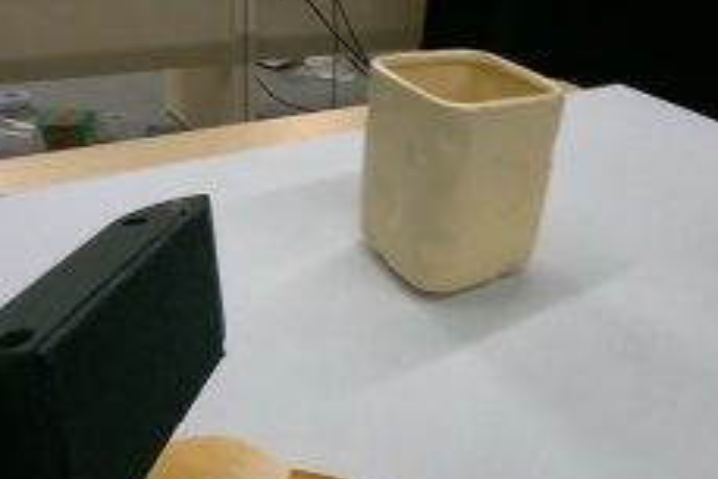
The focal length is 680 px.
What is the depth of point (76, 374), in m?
0.063
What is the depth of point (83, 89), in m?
2.218
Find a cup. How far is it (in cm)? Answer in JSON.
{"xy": [465, 164], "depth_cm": 31.6}
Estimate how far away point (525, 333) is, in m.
0.345
